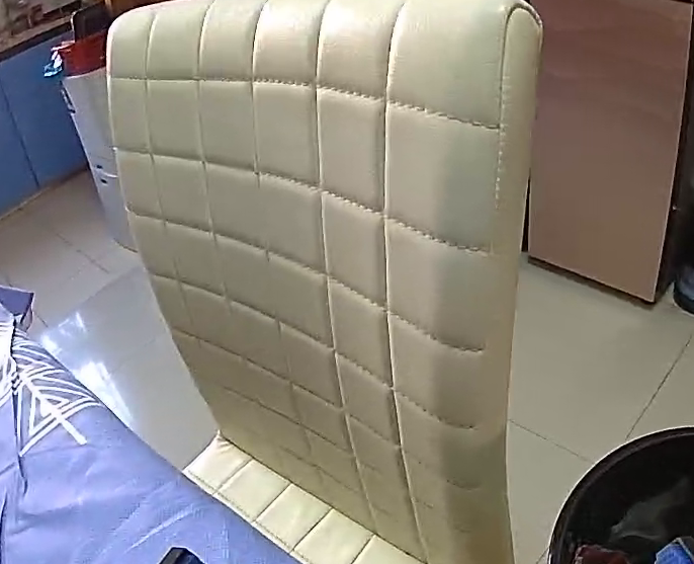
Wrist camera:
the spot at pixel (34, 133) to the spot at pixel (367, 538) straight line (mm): 2885
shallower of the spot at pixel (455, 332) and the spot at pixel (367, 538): spot at pixel (455, 332)
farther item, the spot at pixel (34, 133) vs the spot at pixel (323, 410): spot at pixel (34, 133)
